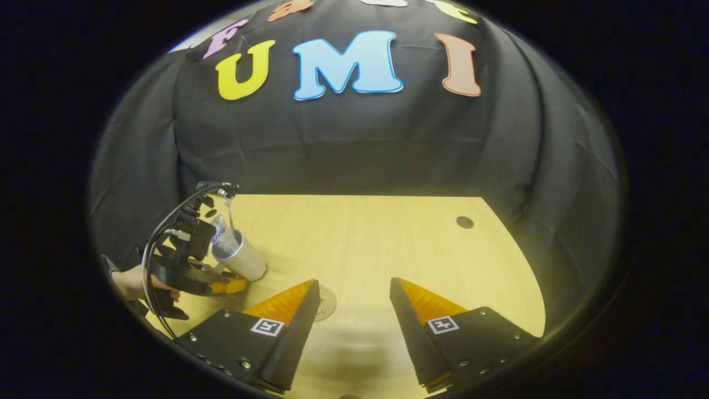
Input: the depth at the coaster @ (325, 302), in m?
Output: Roughly 0.262 meters
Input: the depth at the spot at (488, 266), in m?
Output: Roughly 0.292 meters
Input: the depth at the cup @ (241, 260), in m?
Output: Roughly 0.249 meters
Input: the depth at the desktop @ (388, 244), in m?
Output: Roughly 0.391 meters
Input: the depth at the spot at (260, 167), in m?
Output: Roughly 0.655 meters
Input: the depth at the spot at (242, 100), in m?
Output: Roughly 0.487 meters
